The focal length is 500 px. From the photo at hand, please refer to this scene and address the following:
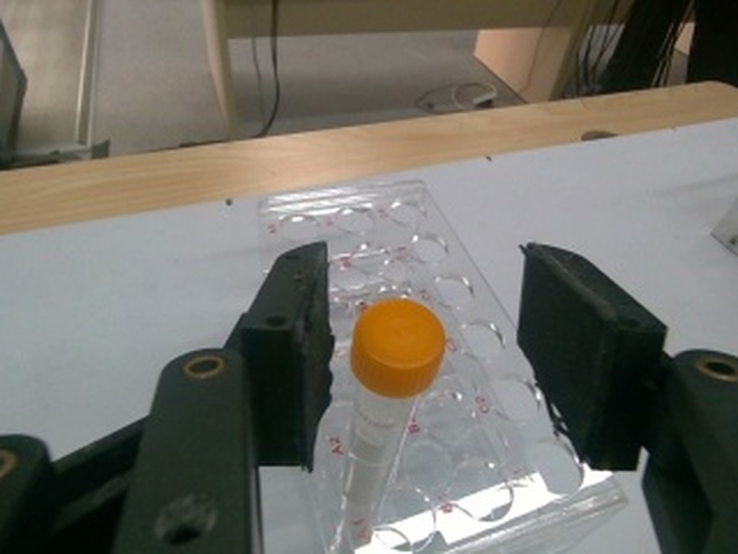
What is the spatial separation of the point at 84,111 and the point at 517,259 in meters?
1.780

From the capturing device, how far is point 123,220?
308 millimetres

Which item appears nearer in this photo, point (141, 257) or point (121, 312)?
point (121, 312)

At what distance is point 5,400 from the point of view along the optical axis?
0.730ft

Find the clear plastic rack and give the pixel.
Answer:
(464,335)

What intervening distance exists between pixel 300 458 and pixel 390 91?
79.20 inches

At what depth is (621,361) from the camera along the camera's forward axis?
7.4 cm

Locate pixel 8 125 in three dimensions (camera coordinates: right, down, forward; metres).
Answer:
(-0.980, -0.411, 1.362)

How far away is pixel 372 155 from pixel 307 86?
5.395 ft

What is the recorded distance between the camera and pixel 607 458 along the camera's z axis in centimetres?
8.0

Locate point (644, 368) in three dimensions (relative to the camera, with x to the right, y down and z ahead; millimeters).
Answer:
(41, 14, 74)

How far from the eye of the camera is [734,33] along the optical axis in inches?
45.68

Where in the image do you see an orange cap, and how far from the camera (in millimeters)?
(400, 347), 108 millimeters

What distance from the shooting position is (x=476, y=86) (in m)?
2.044

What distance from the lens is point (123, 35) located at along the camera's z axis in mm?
2116

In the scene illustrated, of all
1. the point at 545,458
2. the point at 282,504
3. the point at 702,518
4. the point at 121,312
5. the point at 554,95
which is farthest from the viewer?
the point at 554,95

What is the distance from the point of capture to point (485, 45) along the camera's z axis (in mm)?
2199

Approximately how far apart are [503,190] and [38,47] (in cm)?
229.0

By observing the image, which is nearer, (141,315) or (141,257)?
(141,315)
